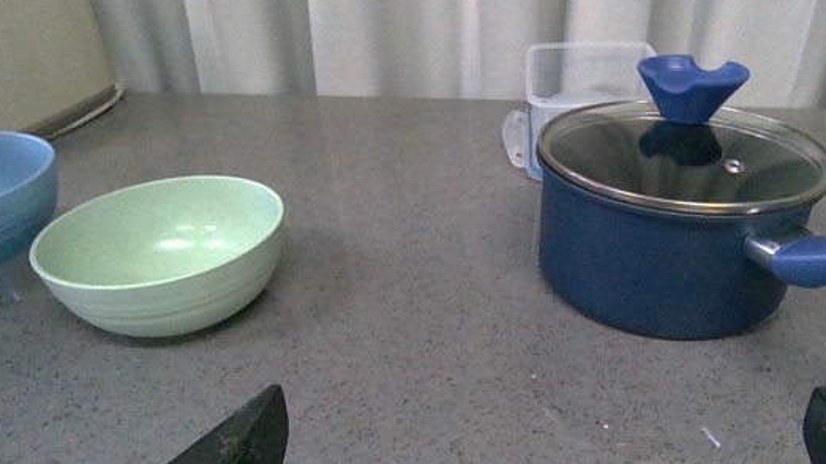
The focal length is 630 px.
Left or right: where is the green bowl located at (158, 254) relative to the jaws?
Left, that's it.
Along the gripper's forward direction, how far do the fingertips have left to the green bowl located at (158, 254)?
28.4 cm from the fingertips.
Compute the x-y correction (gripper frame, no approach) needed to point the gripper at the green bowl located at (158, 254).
It's 22.3 cm left and 13.3 cm down.
